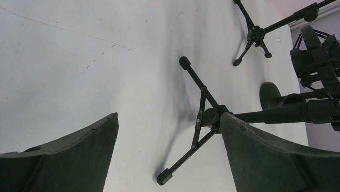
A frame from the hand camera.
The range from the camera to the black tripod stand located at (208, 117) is 24.2 cm.
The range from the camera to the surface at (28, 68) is 17.0 cm.
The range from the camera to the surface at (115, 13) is 24.0 cm.
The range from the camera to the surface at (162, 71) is 27.3 cm.
